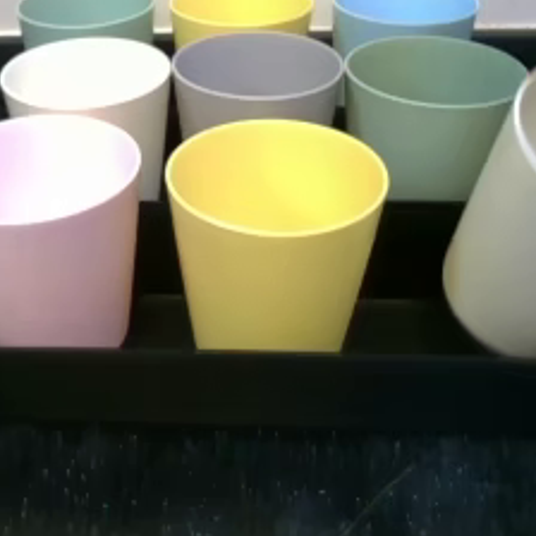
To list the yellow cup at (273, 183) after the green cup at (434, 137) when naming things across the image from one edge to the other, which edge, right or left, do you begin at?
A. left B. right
B.

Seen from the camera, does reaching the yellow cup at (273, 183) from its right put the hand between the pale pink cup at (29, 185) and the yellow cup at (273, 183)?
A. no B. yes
A.

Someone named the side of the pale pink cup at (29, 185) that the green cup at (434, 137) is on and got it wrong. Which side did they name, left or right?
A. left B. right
A.

